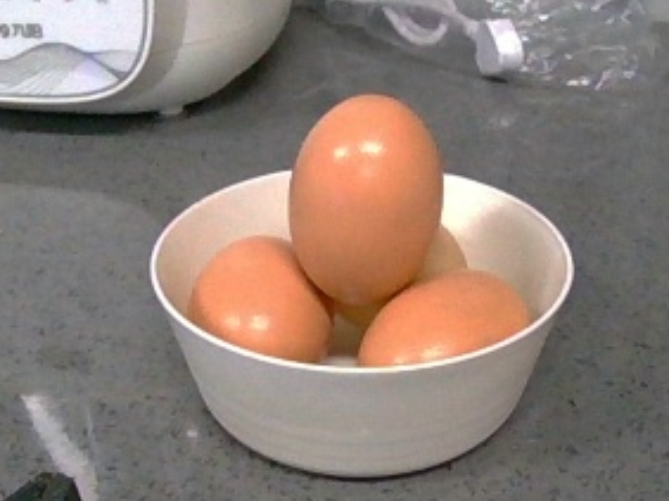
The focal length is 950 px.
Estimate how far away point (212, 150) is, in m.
0.459
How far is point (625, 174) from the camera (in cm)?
44.3
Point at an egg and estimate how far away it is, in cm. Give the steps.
Position in the image: (255, 297)
Opposite edges: (202, 273), (330, 315)
Size in pixels = sqrt((330 - 202)**2 + (315 - 273)**2) = 135 px
Actual size ~ 4.0 cm
Depth = focal length * actual size / size in pixels = 950 * 4.0 / 135 = 28.1 cm
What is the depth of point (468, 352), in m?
0.231
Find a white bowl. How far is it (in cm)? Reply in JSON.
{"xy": [316, 416], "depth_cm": 23.8}
